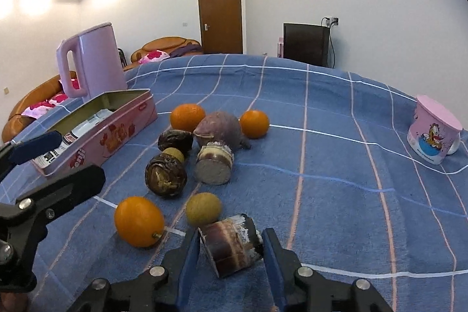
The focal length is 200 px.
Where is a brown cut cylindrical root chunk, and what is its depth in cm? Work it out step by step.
Location: (233, 242)
Edges: (207, 254), (259, 233)
Apparent size = sqrt((259 - 207)**2 + (254 - 233)**2) = 56 px
Real size ~ 3.1 cm
Distance = focal length * real size / apparent size = 200 * 3.1 / 56 = 11.1 cm
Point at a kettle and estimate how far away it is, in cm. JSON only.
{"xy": [99, 71], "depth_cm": 36.1}
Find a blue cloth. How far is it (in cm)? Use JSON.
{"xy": [386, 216], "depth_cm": 13.5}
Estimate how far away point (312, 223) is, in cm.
14.3
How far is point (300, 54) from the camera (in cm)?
146.3
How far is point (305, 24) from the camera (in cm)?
120.3
